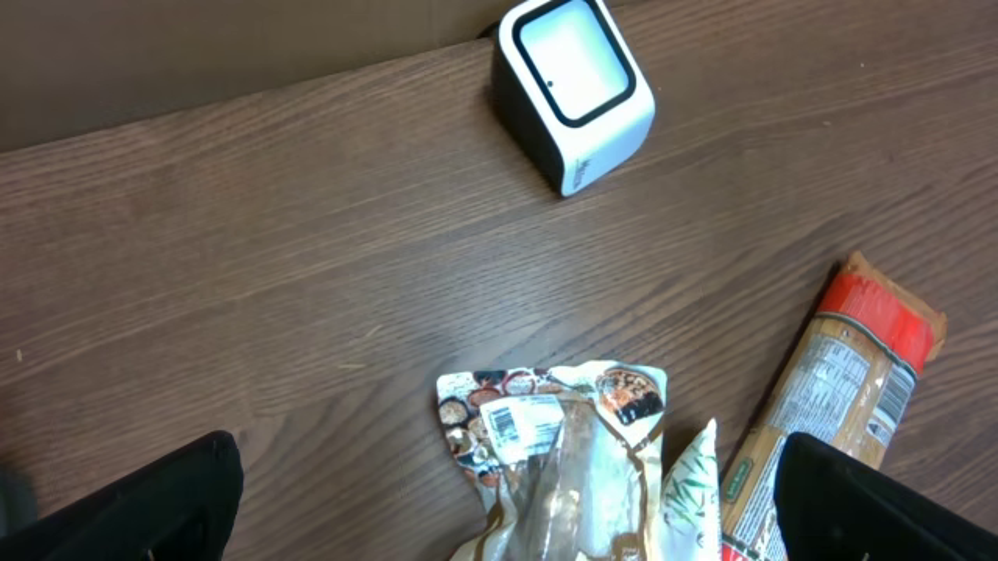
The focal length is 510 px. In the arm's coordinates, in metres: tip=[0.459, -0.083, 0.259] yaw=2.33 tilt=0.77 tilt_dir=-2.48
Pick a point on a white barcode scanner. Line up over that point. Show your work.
White barcode scanner: pixel (573, 100)
Spot straight below the gripper: (460, 450)
Gap right in the picture: about 0.068 m
Gap up in the picture: about 0.232 m
Picture right, in the arm's axes = (cos(yaw), sin(yaw)) = (cos(2.33), sin(2.33)) = (-0.688, 0.725)
Picture up, in the arm's axes = (-sin(yaw), cos(yaw)) = (-0.725, -0.688)
Move = gap right * picture right + gap up * picture up = 0.068 * (-0.688, 0.725) + 0.232 * (-0.725, -0.688) = (-0.215, -0.110) m
Goal = tip + move = (0.459, -0.083) + (-0.215, -0.110) = (0.244, -0.193) m
Length of the move = sqrt((-0.215)^2 + (-0.110)^2) = 0.242 m
Lined up before the move (within 0.02 m)? 0.242 >= 0.02, so no
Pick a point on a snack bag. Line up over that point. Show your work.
Snack bag: pixel (552, 430)
Spot straight below the gripper: (460, 450)
Gap right in the picture: about 0.056 m
Gap up in the picture: about 0.012 m
Picture right, in the arm's axes = (cos(yaw), sin(yaw)) = (cos(2.33), sin(2.33)) = (-0.688, 0.725)
Picture up, in the arm's axes = (-sin(yaw), cos(yaw)) = (-0.725, -0.688)
Move = gap right * picture right + gap up * picture up = 0.056 * (-0.688, 0.725) + 0.012 * (-0.725, -0.688) = (-0.047, 0.032) m
Goal = tip + move = (0.459, -0.083) + (-0.047, 0.032) = (0.412, -0.051) m
Length of the move = sqrt((-0.047)^2 + 0.032^2) = 0.057 m
Lined up before the move (within 0.02 m)? 0.057 >= 0.02, so no
